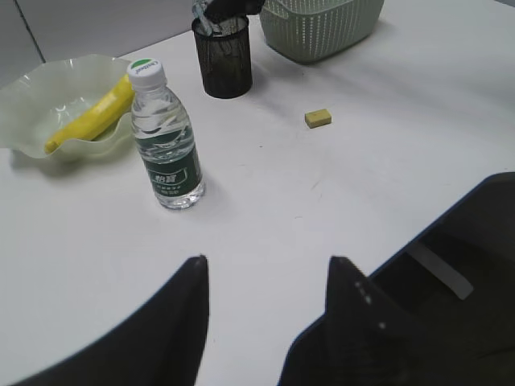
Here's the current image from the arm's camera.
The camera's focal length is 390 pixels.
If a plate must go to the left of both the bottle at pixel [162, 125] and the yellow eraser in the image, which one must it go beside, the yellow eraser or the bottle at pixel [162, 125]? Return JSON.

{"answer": "the bottle"}

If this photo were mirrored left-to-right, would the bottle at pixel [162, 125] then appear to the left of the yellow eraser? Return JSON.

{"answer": "no"}

